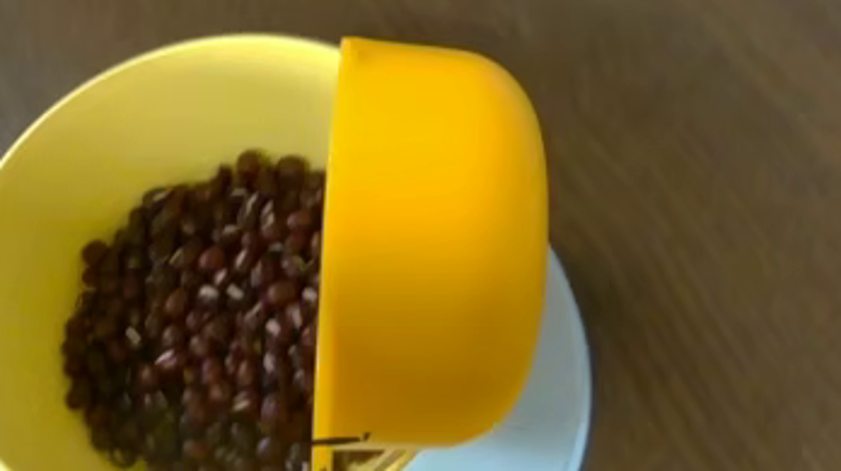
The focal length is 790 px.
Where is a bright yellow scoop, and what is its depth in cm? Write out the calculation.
Location: (438, 170)
Endpoints: (420, 444), (447, 49)
Apparent size = √((447 - 420)² + (444 - 49)²) = 396 px
True size ≈ 6.4 cm
Distance = focal length · true size / apparent size = 790 · 6.4 / 396 = 12.8 cm
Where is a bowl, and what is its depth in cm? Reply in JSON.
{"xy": [211, 97], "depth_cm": 20.5}
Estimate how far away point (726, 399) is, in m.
0.232
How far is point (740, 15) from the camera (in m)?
0.296
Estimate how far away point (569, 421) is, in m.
0.194
